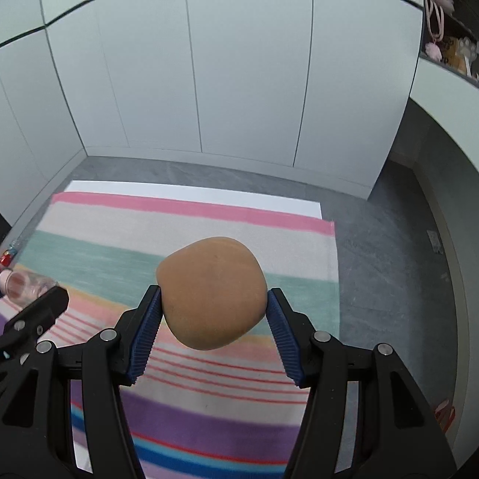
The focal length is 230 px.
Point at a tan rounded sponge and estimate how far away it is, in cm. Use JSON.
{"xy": [212, 284], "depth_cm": 10.9}
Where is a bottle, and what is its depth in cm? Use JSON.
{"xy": [21, 286], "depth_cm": 10.7}
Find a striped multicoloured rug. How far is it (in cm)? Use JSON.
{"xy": [222, 412], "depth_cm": 19.2}
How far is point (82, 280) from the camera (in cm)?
30.3
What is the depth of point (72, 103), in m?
1.05
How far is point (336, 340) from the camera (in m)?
0.07
